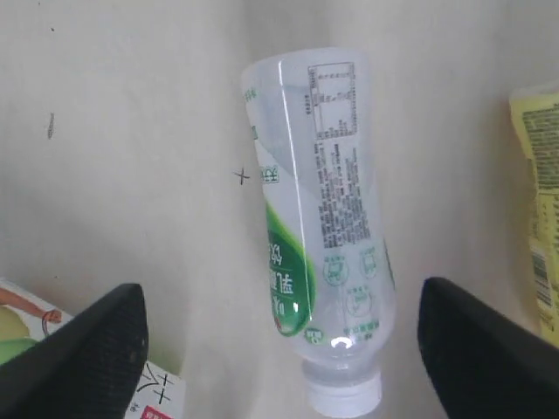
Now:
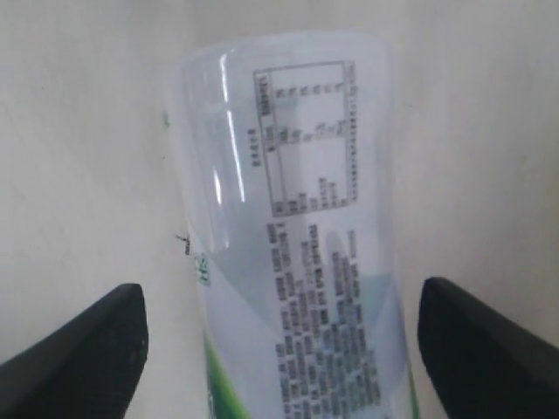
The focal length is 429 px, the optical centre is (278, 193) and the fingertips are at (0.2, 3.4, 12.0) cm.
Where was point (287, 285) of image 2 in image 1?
[324, 175]
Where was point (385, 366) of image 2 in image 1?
[373, 221]
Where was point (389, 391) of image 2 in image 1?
[374, 233]
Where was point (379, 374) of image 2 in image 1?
[369, 224]
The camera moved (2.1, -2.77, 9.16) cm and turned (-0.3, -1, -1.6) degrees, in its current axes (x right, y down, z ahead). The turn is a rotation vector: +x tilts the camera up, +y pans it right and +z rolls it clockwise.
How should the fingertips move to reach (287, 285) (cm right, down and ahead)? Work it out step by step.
In image 1: (324, 175)
Lens distortion: small
With the camera's turn undone = (324, 175) rotated by (0.3, 1, 1.6) degrees = (332, 174)
Parallax in y = 174 - 285 = -111 px
Pixels from centre = 174 - 193 = -19 px
Depth = (focal length * move down - pixels from centre * move ahead) / parallax = (429 * (-2.77) - (-19) * 9.16) / (-111) = (-1188.33 - (-174.04)) / (-111) = -1014.29 / (-111) = 9.1 cm
Right of the camera = (x - centre x) * depth / focal length = (287 - 278) * 9.1 / 429 = 0.2 cm
Down from the camera = (y - centre y) * depth / focal length = (285 - 193) * 9.1 / 429 = 2.0 cm
Offset = (right, down, depth) - fingertips = (0.2, 2.0, 9.1) - (0.2, 3.4, 12.0) = (0.0, -1.4, -2.9) cm
If I closed now, would that point be between the fingertips? no
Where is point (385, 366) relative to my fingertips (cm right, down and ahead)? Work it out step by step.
In image 1: (373, 221)
Lens distortion: small
With the camera's turn undone = (373, 221) rotated by (0.3, 1, 1.6) degrees = (380, 222)
Parallax in y = 222 - 366 = -144 px
Pixels from centre = 222 - 193 = 29 px
Depth = (focal length * move down - pixels from centre * move ahead) / parallax = (429 * (-2.77) - 29 * 9.16) / (-144) = (-1188.33 - 265.64) / (-144) = -1453.97 / (-144) = 10.1 cm
Right of the camera = (x - centre x) * depth / focal length = (385 - 278) * 10.1 / 429 = 2.5 cm
Down from the camera = (y - centre y) * depth / focal length = (366 - 193) * 10.1 / 429 = 4.1 cm
Offset = (right, down, depth) - fingertips = (2.5, 4.1, 10.1) - (0.2, 3.4, 12.0) = (2.3, 0.7, -1.9) cm
If I closed now, would that point be between the fingertips? maybe
